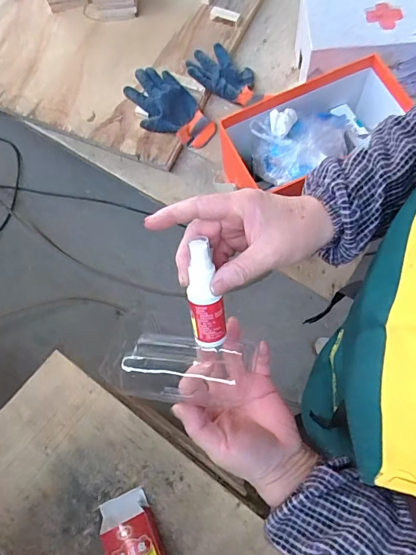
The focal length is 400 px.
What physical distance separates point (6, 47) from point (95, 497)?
3.188ft

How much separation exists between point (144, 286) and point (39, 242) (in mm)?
432

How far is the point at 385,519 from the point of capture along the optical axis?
1.004 feet

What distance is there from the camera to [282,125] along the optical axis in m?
0.629

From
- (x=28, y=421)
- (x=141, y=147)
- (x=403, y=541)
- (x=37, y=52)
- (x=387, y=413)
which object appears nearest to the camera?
(x=387, y=413)

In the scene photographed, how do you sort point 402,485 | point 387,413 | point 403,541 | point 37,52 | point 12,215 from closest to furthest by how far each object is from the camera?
point 402,485, point 387,413, point 403,541, point 37,52, point 12,215

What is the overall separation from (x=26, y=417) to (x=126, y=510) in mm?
251

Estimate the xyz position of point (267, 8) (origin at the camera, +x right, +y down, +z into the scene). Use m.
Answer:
(0.149, -0.662, 0.989)

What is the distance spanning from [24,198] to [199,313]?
1.424m

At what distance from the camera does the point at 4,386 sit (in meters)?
1.365

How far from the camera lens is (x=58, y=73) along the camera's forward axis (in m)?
0.923

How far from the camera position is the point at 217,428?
1.121ft

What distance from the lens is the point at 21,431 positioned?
0.753m

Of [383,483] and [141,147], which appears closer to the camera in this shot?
[383,483]

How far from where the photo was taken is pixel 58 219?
59.12 inches

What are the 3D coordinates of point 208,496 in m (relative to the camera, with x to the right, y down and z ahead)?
(0.002, 0.392, 0.701)

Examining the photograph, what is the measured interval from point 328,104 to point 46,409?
77.4cm

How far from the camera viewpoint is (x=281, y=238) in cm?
31.7

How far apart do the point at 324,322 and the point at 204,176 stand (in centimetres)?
68.7

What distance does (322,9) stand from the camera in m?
0.803

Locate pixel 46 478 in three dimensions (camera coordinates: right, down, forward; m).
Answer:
(-0.283, 0.357, 0.723)

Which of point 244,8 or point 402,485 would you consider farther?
point 244,8

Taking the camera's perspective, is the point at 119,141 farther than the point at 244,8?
No
